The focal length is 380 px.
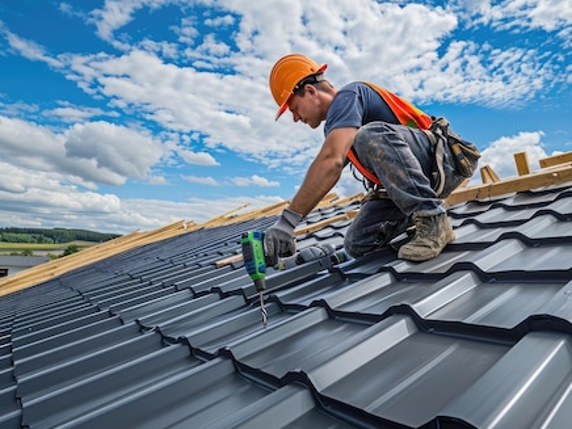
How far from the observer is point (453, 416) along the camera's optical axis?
769 millimetres

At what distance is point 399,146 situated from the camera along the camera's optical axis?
2.32 meters

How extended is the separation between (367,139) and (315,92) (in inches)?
23.4

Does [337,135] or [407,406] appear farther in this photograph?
[337,135]

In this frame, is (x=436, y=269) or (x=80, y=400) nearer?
(x=80, y=400)

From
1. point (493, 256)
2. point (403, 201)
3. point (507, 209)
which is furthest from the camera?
point (507, 209)

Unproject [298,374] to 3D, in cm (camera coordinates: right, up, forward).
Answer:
(4, -48, 116)

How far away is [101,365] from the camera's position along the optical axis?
1.88 metres

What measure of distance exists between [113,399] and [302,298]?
1062 mm

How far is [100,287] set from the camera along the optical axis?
4638mm

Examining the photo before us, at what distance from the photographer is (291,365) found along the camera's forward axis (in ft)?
4.41

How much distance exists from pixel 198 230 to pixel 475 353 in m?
9.17

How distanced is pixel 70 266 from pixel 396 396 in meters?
8.51

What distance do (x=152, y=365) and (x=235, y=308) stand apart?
727mm

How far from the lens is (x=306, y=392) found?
1114 mm

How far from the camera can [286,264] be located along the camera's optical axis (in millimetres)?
3131

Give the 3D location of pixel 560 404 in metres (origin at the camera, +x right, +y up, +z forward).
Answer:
(0.61, -0.43, 0.86)

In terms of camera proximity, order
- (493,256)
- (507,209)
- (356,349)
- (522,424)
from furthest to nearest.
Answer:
(507,209) > (493,256) > (356,349) > (522,424)

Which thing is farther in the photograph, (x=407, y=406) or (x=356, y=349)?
(x=356, y=349)

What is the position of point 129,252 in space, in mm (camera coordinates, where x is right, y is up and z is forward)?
(-3619, -879, 8809)

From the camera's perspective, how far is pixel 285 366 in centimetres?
135

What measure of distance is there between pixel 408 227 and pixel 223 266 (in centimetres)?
192

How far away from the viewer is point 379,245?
278 centimetres
